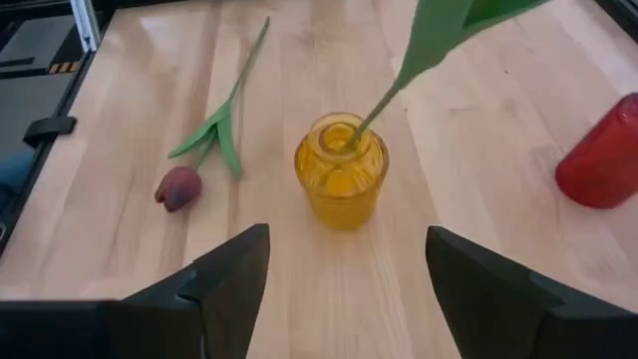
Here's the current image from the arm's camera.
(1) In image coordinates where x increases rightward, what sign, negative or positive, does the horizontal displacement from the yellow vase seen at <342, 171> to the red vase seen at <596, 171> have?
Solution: positive
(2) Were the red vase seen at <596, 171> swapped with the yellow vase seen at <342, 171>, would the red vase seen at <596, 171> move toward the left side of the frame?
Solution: yes
